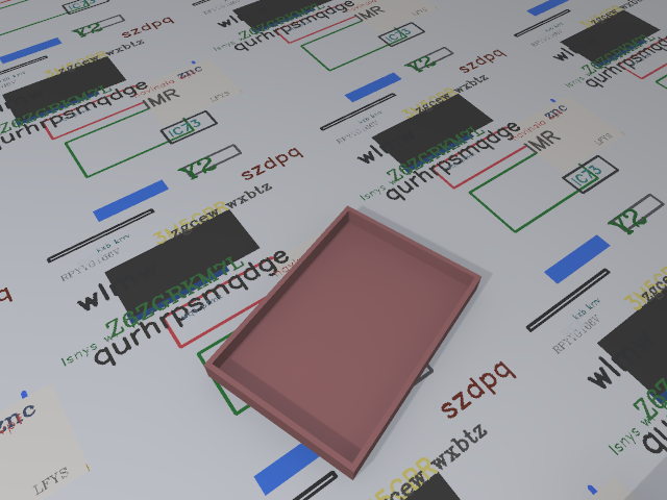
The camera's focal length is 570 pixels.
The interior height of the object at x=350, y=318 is 1 cm.
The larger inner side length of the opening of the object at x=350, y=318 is 11 cm.
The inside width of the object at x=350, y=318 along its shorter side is 7 cm.
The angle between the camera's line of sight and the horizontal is 54°.
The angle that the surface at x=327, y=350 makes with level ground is 0°.
